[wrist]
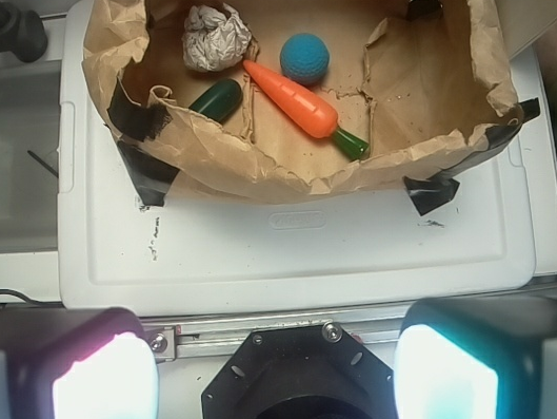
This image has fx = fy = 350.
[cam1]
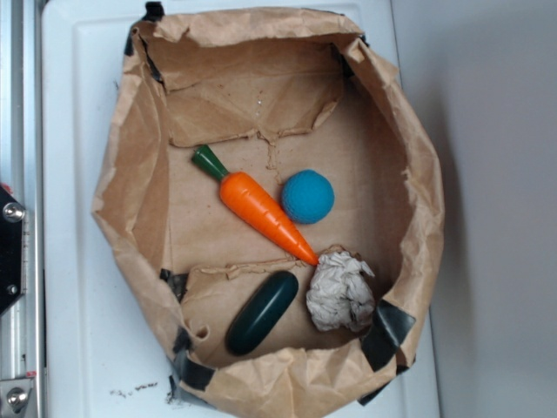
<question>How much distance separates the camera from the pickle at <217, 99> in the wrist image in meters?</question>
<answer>Approx. 0.281 meters.</answer>
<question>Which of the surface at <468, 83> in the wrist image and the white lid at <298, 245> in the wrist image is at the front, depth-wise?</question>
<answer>The surface at <468, 83> in the wrist image.</answer>
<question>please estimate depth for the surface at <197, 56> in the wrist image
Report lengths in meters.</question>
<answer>Approx. 0.275 meters.</answer>
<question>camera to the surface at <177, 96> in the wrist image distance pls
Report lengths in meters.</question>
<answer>Approx. 0.298 meters.</answer>
